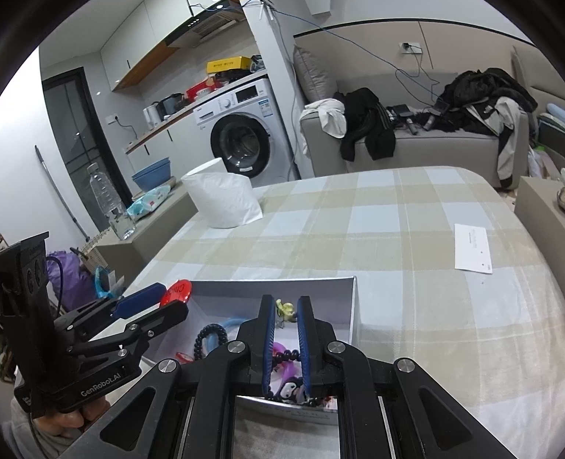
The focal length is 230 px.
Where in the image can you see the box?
(347, 303)

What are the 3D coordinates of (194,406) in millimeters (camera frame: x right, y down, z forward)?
(-25, 49, 46)

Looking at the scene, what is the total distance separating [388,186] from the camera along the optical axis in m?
0.39

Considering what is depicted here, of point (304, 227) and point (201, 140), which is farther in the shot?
point (201, 140)

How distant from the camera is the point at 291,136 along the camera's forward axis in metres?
1.37

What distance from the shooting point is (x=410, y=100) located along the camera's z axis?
1.20 metres

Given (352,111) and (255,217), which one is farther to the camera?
(352,111)

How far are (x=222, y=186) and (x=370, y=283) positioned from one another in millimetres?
331

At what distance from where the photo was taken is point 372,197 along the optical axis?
0.37m

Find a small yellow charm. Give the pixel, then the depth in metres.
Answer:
[285,308], 0.136 metres

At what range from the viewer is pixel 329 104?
104.4 centimetres

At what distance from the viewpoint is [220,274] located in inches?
12.48

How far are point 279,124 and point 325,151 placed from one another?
1.329ft

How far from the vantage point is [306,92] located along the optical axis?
4.157ft

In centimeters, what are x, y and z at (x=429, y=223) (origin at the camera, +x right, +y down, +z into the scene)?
(20.2, -1.1, 26.6)

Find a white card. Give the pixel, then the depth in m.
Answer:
[472, 252], 0.197 m

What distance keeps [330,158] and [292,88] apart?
518 mm

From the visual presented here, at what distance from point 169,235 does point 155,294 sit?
405 mm

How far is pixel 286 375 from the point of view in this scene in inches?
5.54

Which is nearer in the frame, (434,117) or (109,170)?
(434,117)
